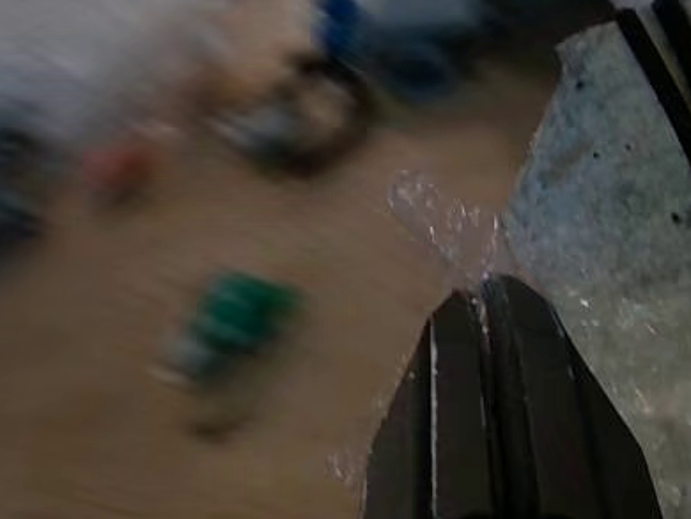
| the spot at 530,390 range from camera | 7.8cm |
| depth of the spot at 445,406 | 7.9cm |
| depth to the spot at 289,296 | 33.3cm |
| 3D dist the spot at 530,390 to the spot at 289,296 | 26.0cm |
